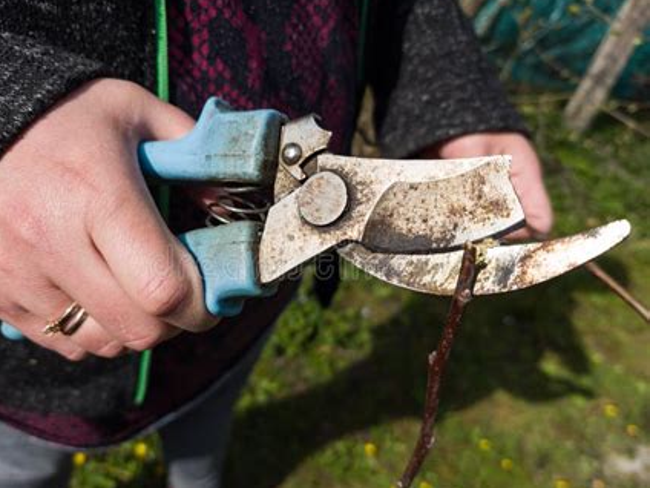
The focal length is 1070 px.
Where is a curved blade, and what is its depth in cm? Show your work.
Pixel: (495, 269)
Opposite edges: (348, 260), (627, 232)
Size in pixels = √((627 − 348)² + (260 − 232)²) = 280 px
True size ≈ 8.1 cm
Distance = focal length × true size ÷ size in pixels = 1070 × 8.1 ÷ 280 = 31.0 cm
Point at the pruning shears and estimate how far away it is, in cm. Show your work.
Pixel: (354, 209)
Opposite edges: (143, 168), (612, 246)
Size in pixels = √((612 − 143)² + (246 − 168)²) = 475 px
True size ≈ 14.1 cm
Distance = focal length × true size ÷ size in pixels = 1070 × 14.1 ÷ 475 = 31.8 cm
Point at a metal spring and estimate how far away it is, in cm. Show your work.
Pixel: (238, 204)
Opposite edges: (209, 212), (265, 198)
Size in pixels = √((265 − 209)² + (212 − 198)²) = 58 px
True size ≈ 1.9 cm
Distance = focal length × true size ÷ size in pixels = 1070 × 1.9 ÷ 58 = 35.1 cm
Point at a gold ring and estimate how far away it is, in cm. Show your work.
Pixel: (66, 321)
Opposite edges: (45, 333), (85, 310)
Size in pixels = √((85 − 45)² + (333 − 310)²) = 46 px
True size ≈ 1.3 cm
Distance = focal length × true size ÷ size in pixels = 1070 × 1.3 ÷ 46 = 30.2 cm
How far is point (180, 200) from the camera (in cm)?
34.7
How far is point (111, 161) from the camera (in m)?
0.284
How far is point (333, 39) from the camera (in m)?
0.380
